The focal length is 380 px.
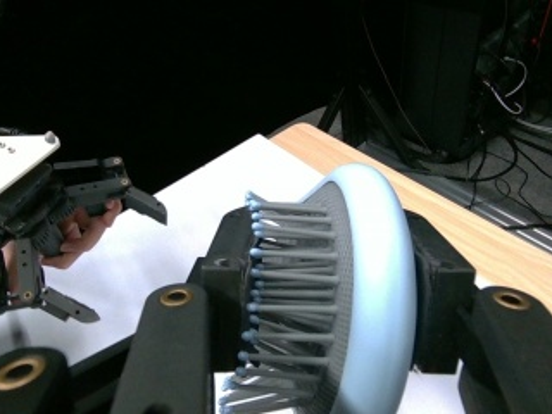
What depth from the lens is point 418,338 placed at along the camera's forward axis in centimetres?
7.5

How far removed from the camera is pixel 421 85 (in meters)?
1.405

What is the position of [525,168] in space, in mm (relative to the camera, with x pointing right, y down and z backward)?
(975, -152, -1440)

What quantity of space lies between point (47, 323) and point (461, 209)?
577 mm

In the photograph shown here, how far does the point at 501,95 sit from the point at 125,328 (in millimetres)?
1486

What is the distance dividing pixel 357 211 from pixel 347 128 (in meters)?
1.624

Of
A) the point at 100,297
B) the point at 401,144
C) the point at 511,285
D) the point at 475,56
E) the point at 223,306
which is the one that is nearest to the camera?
the point at 223,306

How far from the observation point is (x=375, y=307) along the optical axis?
0.228 ft

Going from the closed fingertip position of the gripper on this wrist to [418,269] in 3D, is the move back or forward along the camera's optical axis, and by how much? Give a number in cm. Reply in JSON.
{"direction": "back", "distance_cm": 3.5}

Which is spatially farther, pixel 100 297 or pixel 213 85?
pixel 213 85

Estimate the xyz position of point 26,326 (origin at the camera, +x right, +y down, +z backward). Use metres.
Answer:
(-0.327, 0.158, -0.495)

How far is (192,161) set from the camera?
4.430 feet

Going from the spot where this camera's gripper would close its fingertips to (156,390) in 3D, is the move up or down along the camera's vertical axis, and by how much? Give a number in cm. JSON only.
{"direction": "down", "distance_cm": 1.7}

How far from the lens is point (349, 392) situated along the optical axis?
0.230 ft

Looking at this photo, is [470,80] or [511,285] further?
[470,80]

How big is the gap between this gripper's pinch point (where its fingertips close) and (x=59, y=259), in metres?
0.330

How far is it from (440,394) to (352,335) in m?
0.339

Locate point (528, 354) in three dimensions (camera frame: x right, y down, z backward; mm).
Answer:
(36, 21, -52)

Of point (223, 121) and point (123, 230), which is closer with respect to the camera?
point (123, 230)

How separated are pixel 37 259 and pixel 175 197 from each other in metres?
0.346

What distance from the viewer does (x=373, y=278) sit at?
0.071 m

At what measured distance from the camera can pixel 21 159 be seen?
24.7 cm

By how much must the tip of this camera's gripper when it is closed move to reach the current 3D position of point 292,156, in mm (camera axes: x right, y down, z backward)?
(18, -94, -529)

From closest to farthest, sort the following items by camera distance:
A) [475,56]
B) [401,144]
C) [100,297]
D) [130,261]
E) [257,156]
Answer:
[100,297], [130,261], [257,156], [475,56], [401,144]

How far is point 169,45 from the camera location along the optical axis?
1.125 meters

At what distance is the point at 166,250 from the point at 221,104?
0.885 metres

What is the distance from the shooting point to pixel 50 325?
0.490 m
